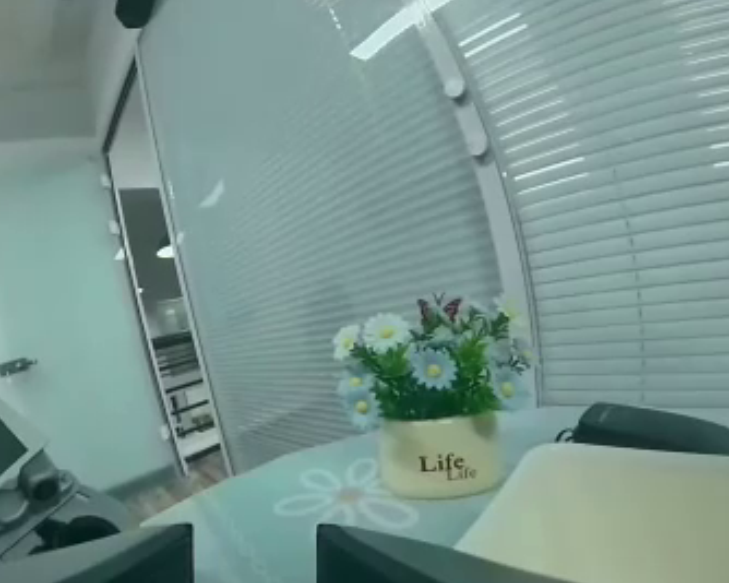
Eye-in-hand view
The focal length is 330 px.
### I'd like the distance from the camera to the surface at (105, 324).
~61.1 in.

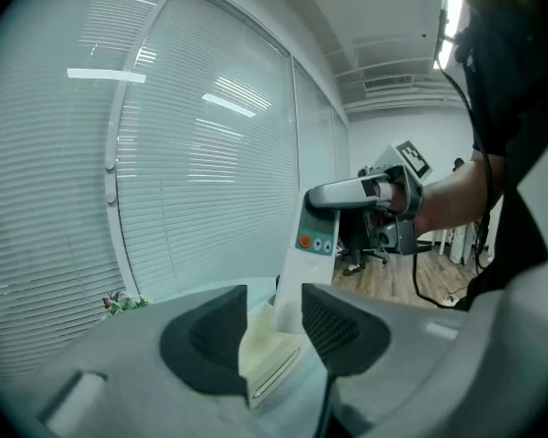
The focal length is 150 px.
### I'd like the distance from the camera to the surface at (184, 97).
~17.0 in.

